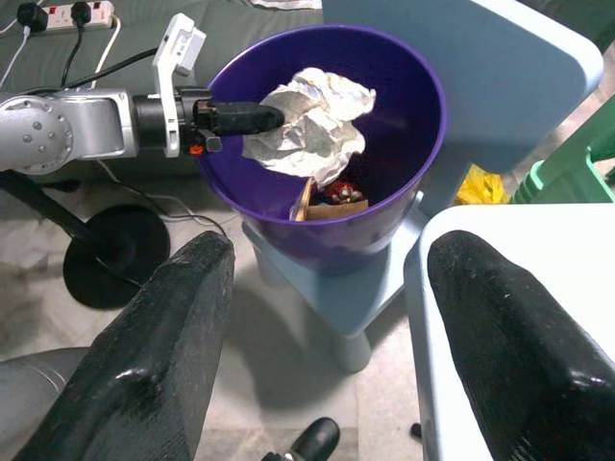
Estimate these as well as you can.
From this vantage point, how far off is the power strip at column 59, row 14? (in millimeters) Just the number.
920

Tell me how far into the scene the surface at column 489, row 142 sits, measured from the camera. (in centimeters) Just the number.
49.6

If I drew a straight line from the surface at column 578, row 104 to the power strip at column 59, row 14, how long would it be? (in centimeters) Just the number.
107.7

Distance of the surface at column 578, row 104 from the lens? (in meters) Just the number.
0.393

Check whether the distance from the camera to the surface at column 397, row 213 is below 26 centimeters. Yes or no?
no

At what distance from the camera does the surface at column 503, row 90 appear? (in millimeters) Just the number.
442

